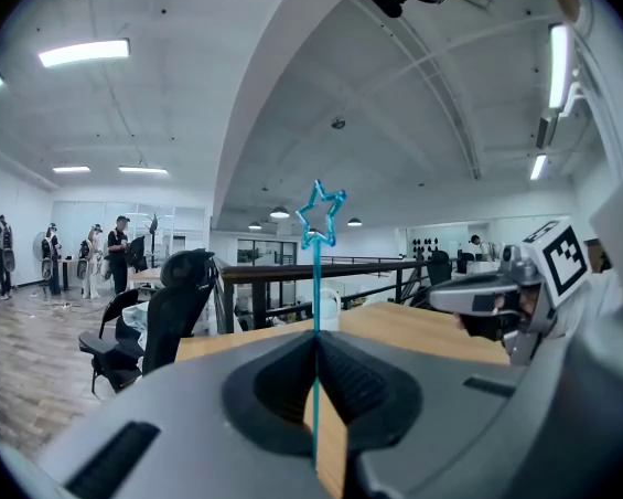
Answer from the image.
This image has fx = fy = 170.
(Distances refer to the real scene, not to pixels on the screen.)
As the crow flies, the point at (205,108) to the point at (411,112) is 11.8 ft.
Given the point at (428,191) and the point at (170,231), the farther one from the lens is the point at (428,191).
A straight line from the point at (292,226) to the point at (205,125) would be 15.3 ft long.
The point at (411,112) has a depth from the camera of 6.7 ft.
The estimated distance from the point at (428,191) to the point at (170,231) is 24.7 ft.
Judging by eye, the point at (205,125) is 8.4 ft from the camera.
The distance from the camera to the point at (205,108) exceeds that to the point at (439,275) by 1.6 ft.
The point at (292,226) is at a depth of 22.1 ft.
